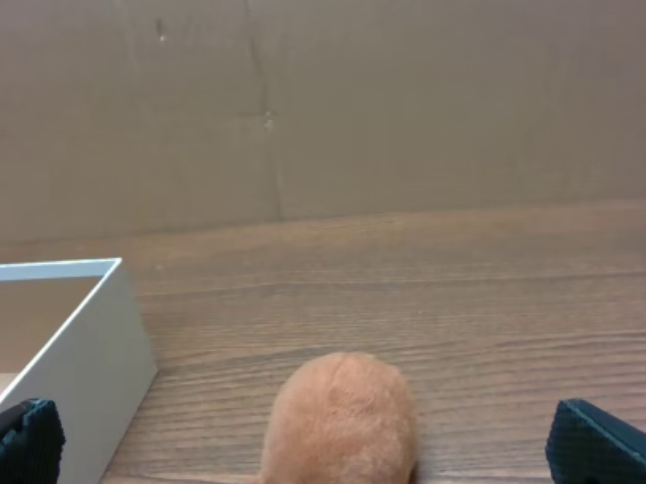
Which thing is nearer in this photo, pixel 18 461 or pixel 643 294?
pixel 18 461

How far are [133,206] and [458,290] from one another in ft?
1.352

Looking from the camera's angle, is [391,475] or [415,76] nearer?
[391,475]

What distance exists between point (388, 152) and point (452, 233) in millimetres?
117

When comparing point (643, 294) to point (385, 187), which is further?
point (385, 187)

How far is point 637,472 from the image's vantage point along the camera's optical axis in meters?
0.073

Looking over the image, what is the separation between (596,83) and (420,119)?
0.183 metres

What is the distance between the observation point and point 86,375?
0.981ft

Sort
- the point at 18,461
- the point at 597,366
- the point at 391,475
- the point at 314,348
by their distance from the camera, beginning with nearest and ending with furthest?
the point at 18,461 < the point at 391,475 < the point at 597,366 < the point at 314,348

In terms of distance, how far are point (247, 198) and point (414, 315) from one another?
0.925 feet

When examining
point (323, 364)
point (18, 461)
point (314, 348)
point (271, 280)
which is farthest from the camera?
point (271, 280)

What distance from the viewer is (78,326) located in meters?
0.294

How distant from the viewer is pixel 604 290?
43.9 centimetres

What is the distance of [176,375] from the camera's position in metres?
0.394

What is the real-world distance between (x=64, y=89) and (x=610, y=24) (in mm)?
590

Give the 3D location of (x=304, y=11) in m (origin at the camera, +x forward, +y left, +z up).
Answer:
(0.530, 0.019, 0.239)

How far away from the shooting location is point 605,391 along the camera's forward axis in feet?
1.110

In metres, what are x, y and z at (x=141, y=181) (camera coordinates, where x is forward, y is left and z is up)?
(0.626, 0.225, 0.076)

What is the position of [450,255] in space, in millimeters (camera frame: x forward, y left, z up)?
(520, -126, -13)

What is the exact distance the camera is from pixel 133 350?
1.169 ft

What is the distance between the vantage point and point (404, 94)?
56.3 centimetres

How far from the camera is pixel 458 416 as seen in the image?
332 millimetres

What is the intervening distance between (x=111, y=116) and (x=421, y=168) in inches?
14.47
